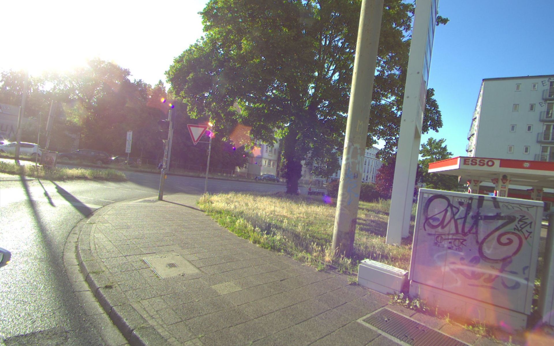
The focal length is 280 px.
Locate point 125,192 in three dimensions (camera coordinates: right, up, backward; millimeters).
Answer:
(-6869, -499, -12805)

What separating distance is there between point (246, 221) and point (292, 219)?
1.78 metres

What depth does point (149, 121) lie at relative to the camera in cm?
4264

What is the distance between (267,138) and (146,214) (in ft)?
26.6

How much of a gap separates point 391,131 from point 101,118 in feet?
180

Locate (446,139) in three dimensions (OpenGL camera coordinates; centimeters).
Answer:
(2878, 674, -4874)

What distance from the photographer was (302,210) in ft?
34.4

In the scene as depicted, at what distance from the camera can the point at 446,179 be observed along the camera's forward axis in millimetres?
46749

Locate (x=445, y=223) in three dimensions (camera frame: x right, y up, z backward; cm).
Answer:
(197, -48, -335)

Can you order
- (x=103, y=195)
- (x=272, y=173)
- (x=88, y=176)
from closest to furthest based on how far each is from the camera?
1. (x=103, y=195)
2. (x=88, y=176)
3. (x=272, y=173)

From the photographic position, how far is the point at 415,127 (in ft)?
20.1

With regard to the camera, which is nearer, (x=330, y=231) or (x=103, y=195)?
(x=330, y=231)

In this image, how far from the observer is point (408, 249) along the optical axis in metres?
5.78

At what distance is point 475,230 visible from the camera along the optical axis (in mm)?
3193

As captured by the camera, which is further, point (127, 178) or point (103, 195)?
point (127, 178)

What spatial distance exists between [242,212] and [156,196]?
6.02m

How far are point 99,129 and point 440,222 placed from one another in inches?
2306

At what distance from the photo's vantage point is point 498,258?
3070 mm

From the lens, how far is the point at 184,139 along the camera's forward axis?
46.6 m

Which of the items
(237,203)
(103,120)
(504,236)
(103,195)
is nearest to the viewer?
(504,236)

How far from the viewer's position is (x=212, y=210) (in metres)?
8.62

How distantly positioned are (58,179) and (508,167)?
92.1 feet

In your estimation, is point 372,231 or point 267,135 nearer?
point 372,231
